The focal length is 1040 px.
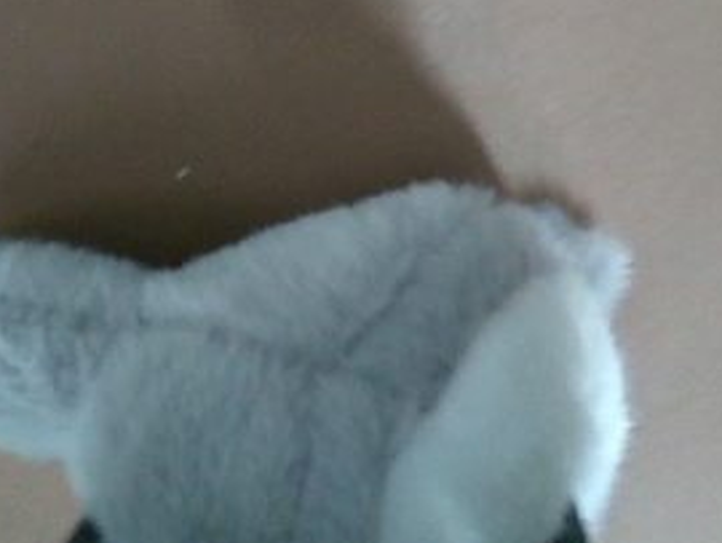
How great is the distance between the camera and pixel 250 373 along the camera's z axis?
13.9cm

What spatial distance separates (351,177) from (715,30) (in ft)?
0.204

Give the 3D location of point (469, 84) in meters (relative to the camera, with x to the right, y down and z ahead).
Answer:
(0.016, -0.028, 0.153)

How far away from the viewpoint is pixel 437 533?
13.4 centimetres

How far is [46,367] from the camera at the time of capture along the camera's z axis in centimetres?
14.1

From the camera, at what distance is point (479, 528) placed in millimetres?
135

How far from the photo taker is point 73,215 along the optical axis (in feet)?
0.488

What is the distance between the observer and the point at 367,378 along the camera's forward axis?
0.141 meters

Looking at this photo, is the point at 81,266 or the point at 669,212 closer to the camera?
the point at 81,266

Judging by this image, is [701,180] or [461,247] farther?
[701,180]

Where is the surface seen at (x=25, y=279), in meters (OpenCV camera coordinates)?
(-0.045, 0.001, 0.141)

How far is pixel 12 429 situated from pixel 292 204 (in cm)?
5.0

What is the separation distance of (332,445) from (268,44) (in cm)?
5.5

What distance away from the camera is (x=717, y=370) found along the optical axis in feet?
0.654

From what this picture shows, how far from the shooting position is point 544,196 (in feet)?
0.549

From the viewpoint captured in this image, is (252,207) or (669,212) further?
(669,212)

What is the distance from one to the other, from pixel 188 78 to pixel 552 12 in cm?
5.4

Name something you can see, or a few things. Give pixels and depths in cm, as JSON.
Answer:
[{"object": "plush toy", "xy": [316, 453], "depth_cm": 13.7}]
